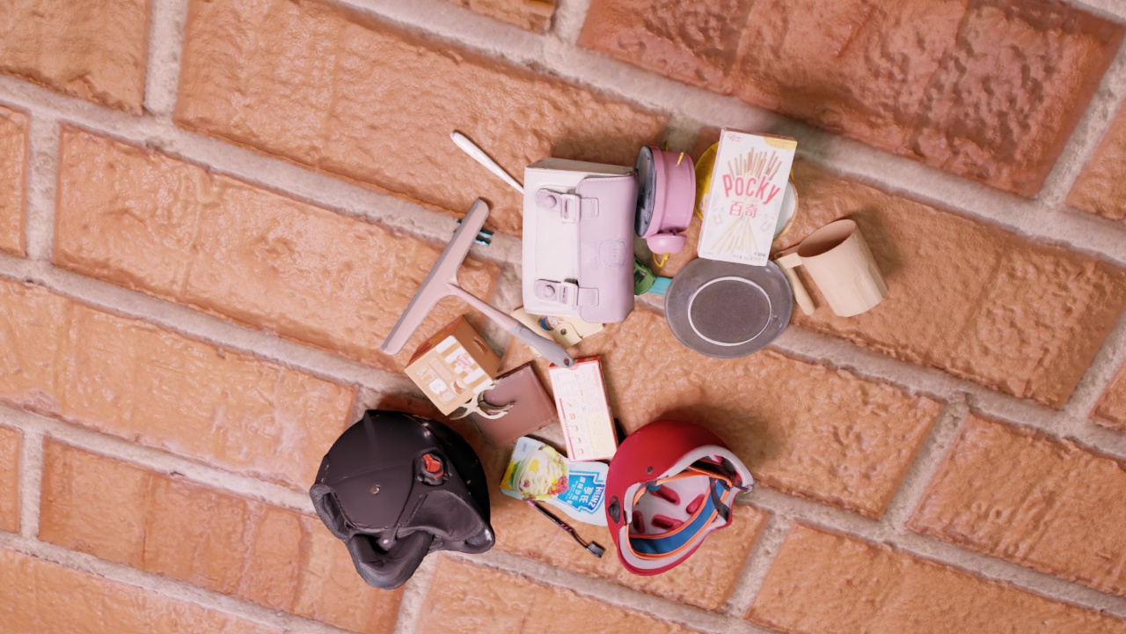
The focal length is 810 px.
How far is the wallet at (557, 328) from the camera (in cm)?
116.8
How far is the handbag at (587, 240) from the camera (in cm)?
105.1
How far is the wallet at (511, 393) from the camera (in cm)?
122.4
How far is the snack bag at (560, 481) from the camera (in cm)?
126.8
